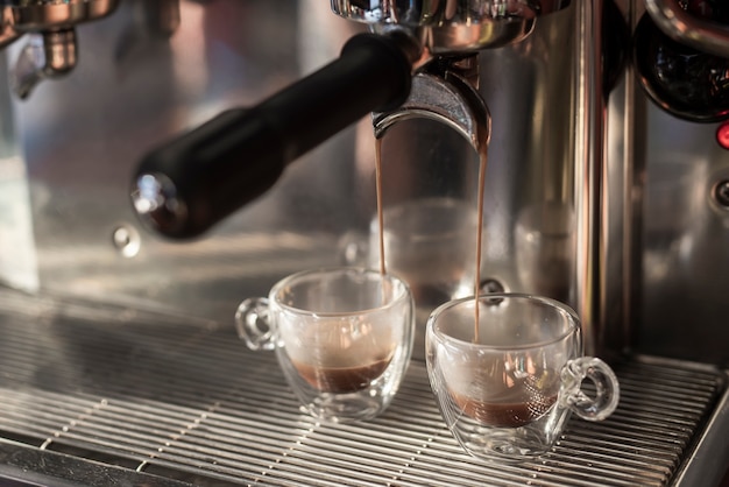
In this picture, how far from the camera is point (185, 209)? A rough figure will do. Around 563 mm.
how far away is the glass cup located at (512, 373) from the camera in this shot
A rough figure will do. Around 695 mm.
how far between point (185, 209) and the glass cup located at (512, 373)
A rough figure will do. Around 186 mm.
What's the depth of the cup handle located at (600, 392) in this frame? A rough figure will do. Around 697 mm.
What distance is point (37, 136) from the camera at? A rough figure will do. Around 887 mm.
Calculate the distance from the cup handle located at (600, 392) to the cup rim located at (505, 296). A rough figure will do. Around 64 mm.
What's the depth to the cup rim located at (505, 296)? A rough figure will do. Around 737 mm.
